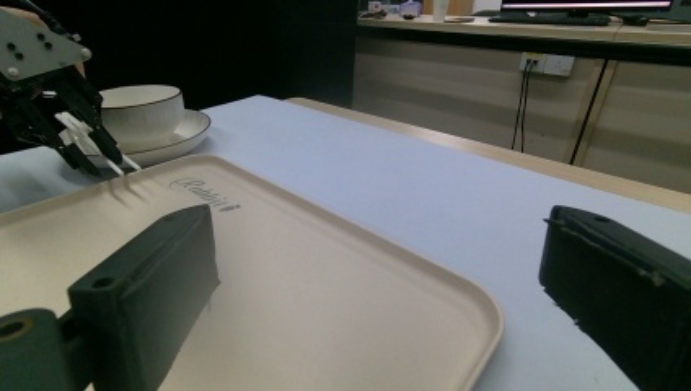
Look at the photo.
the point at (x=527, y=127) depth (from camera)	141 cm
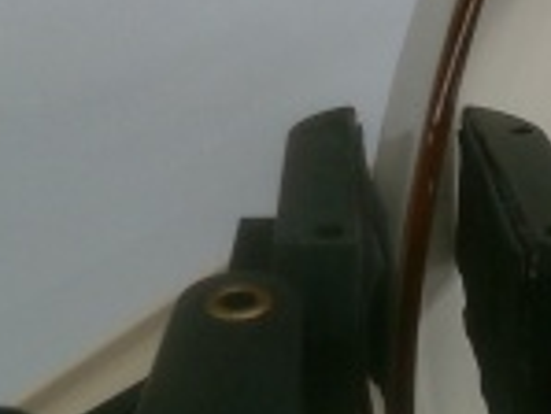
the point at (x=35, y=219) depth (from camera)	26 cm
